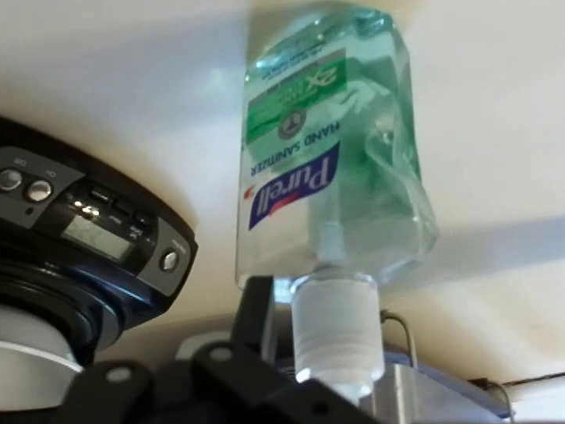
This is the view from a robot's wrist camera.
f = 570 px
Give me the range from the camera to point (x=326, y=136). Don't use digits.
Nineteen centimetres
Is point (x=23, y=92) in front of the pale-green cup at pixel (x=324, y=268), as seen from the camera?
No pale-green cup in view
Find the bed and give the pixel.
Not in the image
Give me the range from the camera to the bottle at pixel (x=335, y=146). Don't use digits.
Eighteen centimetres
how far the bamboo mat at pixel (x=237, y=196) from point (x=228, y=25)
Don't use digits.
Not in frame
